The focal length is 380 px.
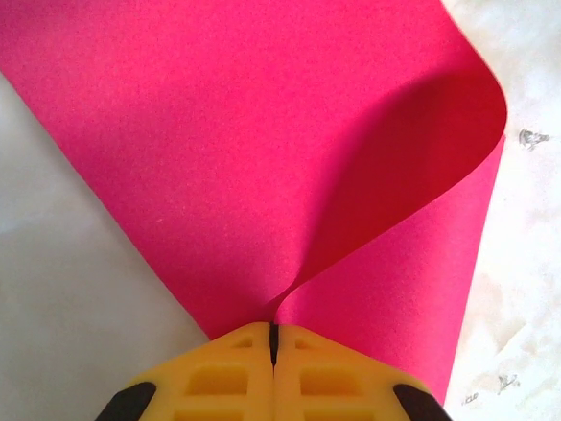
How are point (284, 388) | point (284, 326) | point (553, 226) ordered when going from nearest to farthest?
point (284, 388) < point (284, 326) < point (553, 226)

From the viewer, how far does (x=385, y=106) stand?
9.6 cm

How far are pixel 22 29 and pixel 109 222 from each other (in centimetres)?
3.9

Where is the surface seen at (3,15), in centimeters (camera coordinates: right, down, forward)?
(-5.0, -3.5, 6.6)

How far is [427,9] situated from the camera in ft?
0.315

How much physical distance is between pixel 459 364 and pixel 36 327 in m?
0.120

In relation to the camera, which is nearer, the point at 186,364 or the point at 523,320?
the point at 186,364

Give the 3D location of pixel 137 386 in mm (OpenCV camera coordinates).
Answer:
(-24, 30, 62)

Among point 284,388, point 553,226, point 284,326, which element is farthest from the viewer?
point 553,226

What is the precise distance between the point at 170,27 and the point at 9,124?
1.44 inches

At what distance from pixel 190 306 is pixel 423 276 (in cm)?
6.2

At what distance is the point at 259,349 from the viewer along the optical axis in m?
0.077

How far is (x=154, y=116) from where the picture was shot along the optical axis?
77mm

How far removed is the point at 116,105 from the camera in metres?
0.074

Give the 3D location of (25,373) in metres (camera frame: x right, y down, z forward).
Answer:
(-0.054, 0.035, 0.078)

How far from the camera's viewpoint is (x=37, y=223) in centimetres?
7.5

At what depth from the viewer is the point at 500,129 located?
10.7cm

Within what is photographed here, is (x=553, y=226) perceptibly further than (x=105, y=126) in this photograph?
Yes

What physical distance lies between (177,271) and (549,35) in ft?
0.410

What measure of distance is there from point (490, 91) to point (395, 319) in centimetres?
6.8

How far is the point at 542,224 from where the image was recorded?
124 millimetres

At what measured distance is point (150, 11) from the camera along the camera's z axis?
7.3 centimetres
